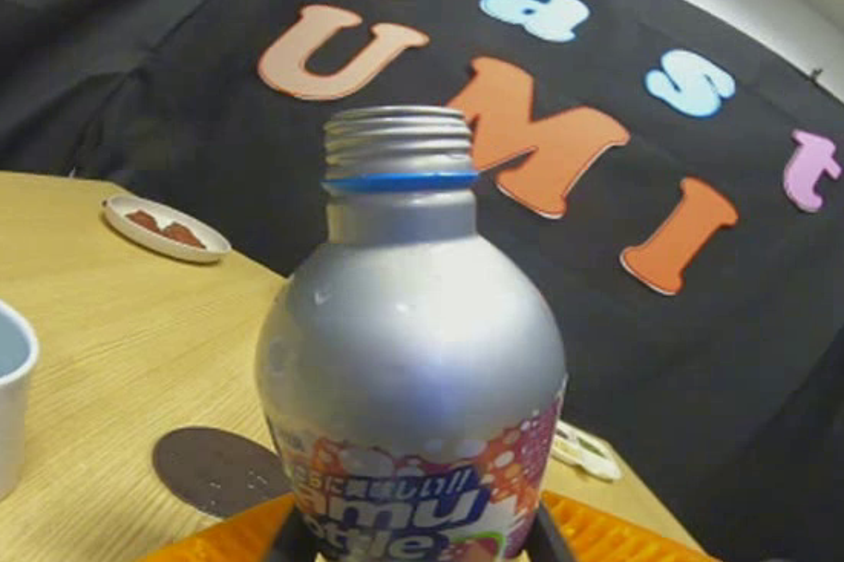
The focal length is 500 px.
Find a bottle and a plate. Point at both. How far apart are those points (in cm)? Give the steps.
Bottle: at (409, 345), depth ~ 8.5 cm
Plate: at (170, 245), depth ~ 58.8 cm
Difference in the image plane ~ 32.7 cm
Depth difference = 58.8 - 8.5 = 50.3 cm
Total distance = sqrt(difference in the image plane**2 + depth difference**2) = sqrt(32.7**2 + 50.3**2) = 60.0 cm
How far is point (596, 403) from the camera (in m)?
0.897
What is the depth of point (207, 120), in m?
0.790
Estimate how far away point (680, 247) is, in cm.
82.3
